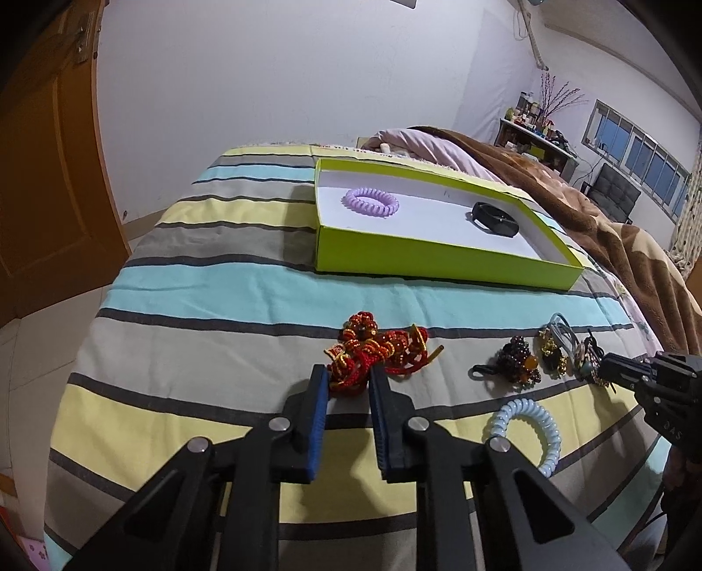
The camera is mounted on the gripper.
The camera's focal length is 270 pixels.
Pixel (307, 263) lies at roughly 186 mm from the camera.
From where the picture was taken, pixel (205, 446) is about 63 mm away.
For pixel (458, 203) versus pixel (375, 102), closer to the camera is pixel (458, 203).
